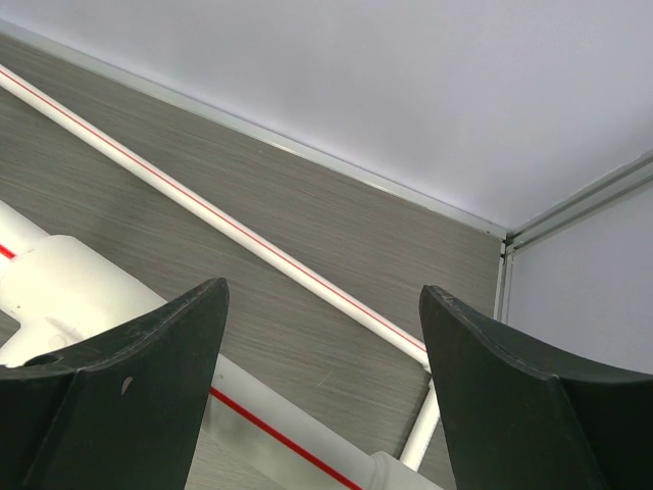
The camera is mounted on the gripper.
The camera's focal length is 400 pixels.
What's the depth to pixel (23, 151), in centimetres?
53
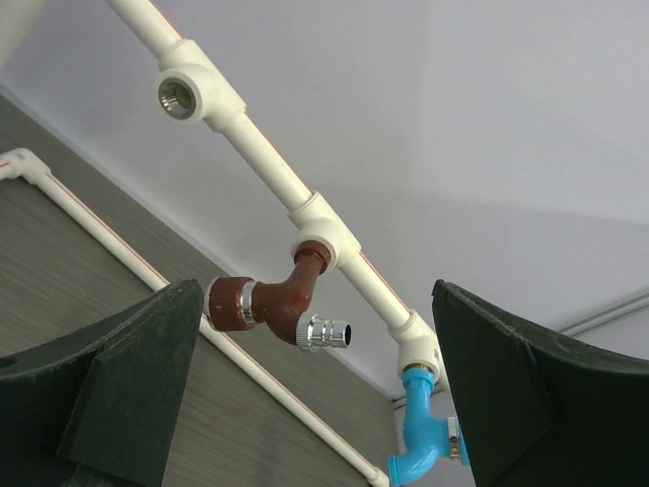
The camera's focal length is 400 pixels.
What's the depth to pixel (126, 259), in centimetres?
62
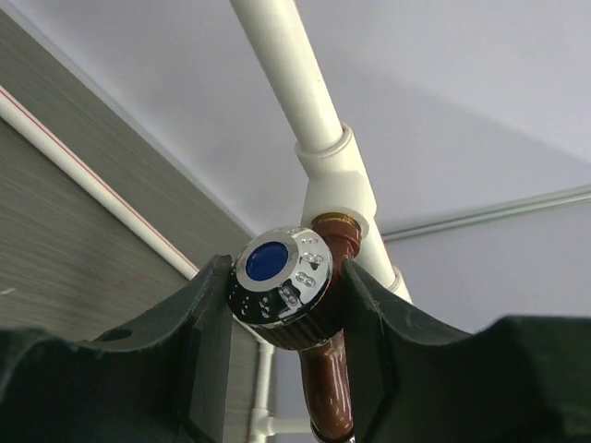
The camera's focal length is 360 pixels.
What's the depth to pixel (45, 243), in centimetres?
43
